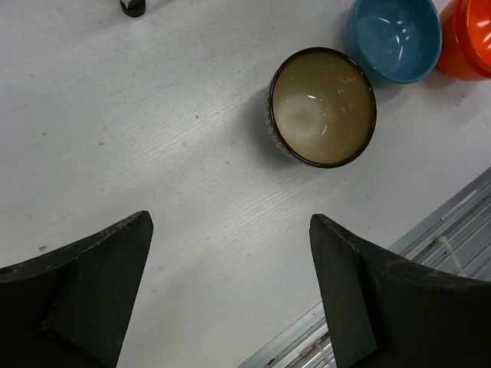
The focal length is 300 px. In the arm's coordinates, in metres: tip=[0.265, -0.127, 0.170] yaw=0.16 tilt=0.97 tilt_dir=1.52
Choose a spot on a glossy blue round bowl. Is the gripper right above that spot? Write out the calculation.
Glossy blue round bowl: pixel (393, 36)
Spot straight below the gripper: (190, 212)
Error right in the picture ≈ 0.242 m
Error up in the picture ≈ 0.213 m
Picture right, in the arm's axes = (cos(yaw), sin(yaw)) = (cos(0.16), sin(0.16)) = (0.987, 0.159)
Picture up, in the arm's axes = (-sin(yaw), cos(yaw)) = (-0.159, 0.987)
Move = error right × picture right + error up × picture up = 0.242 × (0.987, 0.159) + 0.213 × (-0.159, 0.987) = (0.205, 0.249) m
Target = tip + move = (0.265, -0.127) + (0.205, 0.249) = (0.470, 0.122) m
Length of the move = √(0.205² + 0.249²) = 0.323 m
Lined up (within 0.02 m)? 0.323 ≥ 0.02, so no
